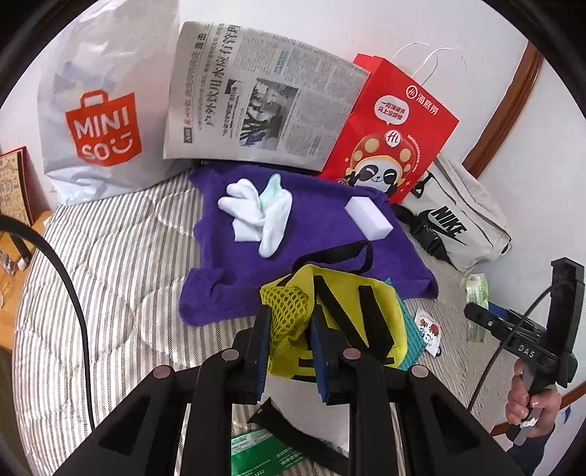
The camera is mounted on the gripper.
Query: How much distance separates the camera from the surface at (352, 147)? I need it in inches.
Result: 13.5 in
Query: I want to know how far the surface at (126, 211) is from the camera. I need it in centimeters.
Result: 23.6 cm
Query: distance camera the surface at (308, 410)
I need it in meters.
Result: 0.176 m
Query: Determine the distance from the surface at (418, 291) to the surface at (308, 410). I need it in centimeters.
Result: 24.8 cm
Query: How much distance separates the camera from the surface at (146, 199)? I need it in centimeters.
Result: 25.9 cm
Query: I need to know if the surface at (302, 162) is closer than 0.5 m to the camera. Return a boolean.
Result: true
